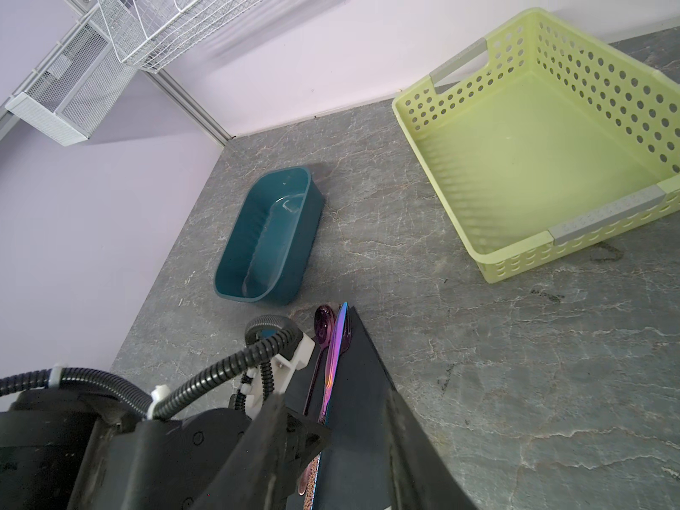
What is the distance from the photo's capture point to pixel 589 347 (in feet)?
0.905

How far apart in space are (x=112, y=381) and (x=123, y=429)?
28 millimetres

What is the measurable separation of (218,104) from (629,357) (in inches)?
37.29

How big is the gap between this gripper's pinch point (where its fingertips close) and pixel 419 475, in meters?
0.038

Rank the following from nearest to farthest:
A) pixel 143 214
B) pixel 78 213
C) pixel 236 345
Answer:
pixel 236 345 < pixel 78 213 < pixel 143 214

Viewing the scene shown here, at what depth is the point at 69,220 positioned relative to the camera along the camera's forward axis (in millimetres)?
626

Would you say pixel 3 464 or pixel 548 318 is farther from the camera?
pixel 548 318

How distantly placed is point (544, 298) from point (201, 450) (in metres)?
0.332

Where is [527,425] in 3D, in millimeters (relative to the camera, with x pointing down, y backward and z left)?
(148, -275, -174)

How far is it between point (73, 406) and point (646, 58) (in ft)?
2.147

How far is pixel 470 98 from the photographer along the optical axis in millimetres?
442

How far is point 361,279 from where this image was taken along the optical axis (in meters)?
0.429

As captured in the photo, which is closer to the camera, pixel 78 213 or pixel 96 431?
pixel 96 431

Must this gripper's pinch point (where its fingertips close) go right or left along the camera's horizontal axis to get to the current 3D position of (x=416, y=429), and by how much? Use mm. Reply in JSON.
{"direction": "right", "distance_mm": 23}

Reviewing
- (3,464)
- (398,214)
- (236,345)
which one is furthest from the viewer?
(236,345)

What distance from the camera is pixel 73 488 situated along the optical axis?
0.534ft

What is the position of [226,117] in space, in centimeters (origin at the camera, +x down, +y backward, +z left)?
(-38.6, -83.7, 34.2)

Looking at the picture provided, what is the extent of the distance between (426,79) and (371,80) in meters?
0.204

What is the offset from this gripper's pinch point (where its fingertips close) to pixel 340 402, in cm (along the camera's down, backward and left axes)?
(12.7, -27.2, -0.4)

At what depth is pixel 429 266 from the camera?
1.264 feet

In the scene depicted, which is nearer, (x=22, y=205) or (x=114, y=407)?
(x=114, y=407)

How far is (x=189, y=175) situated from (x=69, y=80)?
30.6cm

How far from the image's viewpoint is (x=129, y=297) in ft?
2.373

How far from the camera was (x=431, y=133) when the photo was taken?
0.472 meters

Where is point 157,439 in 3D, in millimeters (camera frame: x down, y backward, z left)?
(85, -141, 90)

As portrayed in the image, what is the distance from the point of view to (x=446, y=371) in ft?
1.069

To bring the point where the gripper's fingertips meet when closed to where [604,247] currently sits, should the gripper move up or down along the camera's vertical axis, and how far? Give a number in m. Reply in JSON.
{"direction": "up", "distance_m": 0.055}
